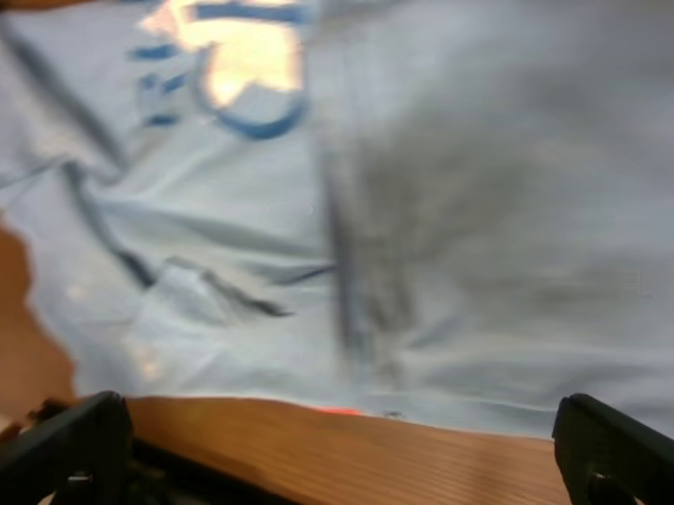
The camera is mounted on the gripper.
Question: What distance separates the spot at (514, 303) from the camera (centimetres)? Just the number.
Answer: 20.0

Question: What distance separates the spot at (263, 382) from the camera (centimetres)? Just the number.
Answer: 28.1

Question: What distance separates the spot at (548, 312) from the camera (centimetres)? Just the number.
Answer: 19.5

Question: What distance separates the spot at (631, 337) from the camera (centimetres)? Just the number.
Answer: 18.4

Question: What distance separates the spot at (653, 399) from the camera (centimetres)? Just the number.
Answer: 19.1

